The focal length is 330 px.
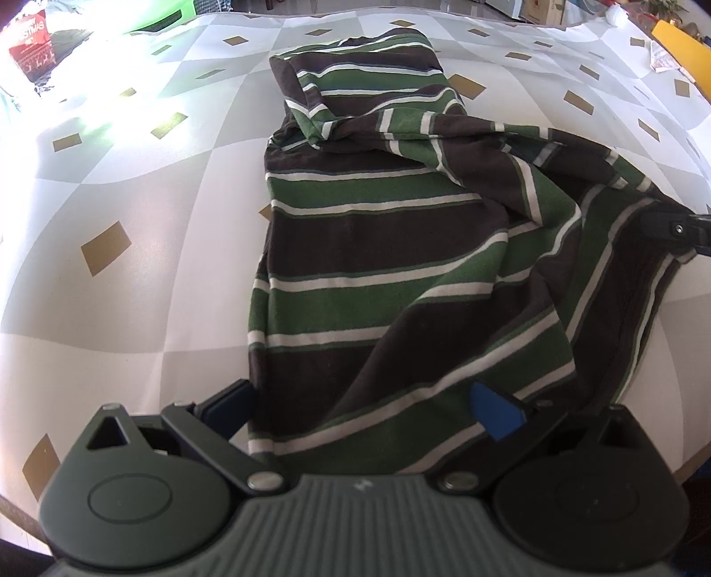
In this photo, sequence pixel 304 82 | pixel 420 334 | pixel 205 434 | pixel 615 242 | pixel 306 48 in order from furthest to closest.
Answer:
pixel 306 48, pixel 304 82, pixel 615 242, pixel 420 334, pixel 205 434

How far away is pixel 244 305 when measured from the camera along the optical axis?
0.593ft

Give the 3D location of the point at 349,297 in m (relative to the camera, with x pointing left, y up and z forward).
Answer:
(0.007, 0.005, 0.178)

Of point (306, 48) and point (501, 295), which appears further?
point (306, 48)

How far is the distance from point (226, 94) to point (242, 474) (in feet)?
1.323

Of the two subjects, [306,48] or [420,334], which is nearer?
[420,334]

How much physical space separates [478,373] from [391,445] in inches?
2.10

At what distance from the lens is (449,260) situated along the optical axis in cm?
18.7

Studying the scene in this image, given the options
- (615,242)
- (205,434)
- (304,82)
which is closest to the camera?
(205,434)

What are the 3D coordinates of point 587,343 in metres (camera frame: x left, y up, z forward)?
(-0.132, -0.021, 0.163)

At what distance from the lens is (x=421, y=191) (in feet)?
0.704

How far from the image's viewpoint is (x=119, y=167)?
0.859 feet

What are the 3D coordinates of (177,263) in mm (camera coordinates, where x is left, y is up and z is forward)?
(125, 30, 197)

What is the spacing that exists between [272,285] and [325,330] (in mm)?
39

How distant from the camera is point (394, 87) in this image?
258 mm

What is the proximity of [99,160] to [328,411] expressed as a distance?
1.256 feet

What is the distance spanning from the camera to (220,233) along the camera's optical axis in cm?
20.6

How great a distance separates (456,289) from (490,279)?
0.022 meters

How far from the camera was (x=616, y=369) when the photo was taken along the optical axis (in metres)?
0.154

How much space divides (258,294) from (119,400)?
0.107 meters

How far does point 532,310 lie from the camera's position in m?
0.158

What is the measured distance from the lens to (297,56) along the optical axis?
0.830ft
